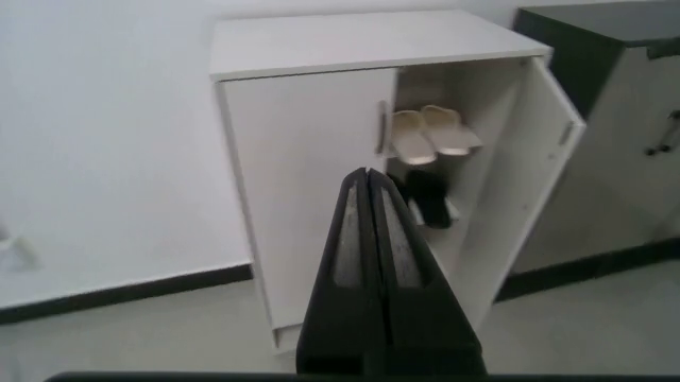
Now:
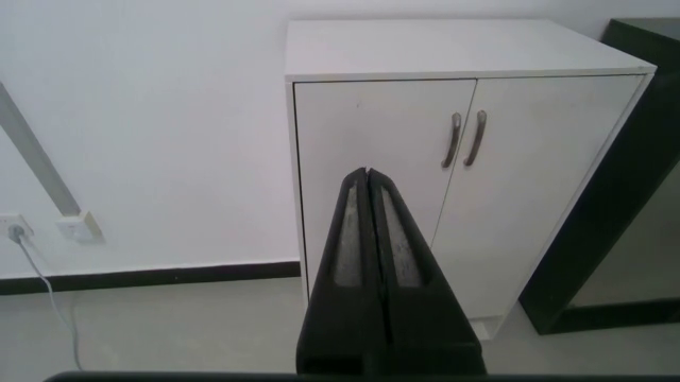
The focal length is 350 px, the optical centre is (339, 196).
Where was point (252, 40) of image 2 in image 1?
[179, 43]
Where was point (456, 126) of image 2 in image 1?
[383, 113]
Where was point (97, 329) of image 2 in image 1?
[40, 361]
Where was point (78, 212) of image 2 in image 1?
[6, 238]
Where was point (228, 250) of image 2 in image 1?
[180, 260]
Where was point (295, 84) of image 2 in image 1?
[222, 82]
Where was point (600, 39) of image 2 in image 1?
[510, 27]
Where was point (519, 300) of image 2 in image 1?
hidden
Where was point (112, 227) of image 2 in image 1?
[47, 250]
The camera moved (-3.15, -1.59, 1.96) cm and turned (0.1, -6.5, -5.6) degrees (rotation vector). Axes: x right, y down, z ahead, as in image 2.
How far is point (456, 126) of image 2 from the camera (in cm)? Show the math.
Same point in image 1: (383, 113)
Lens distortion: small
Without the rotation = (383, 113) rotated by (-0.1, 6.5, 5.6) degrees = (432, 119)
Parallax in x = 432 - 456 = -24 px
Pixels from centre = 432 - 339 = 93 px
Depth = (focal length · move right - pixels from centre · move ahead) / parallax = (350 · (-3.15) - 93 · 1.96) / (-24) = (-1102.5 - 182.28) / (-24) = -1284.78 / (-24) = 53.5 cm
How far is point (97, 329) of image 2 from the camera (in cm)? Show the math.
Same point in image 1: (40, 361)
Lens distortion: small
Without the rotation = (40, 361) rotated by (-0.1, 6.5, 5.6) degrees = (90, 322)
Parallax in x = 90 - 97 = -7 px, too small to triangulate
Depth ≈ 104.7 cm
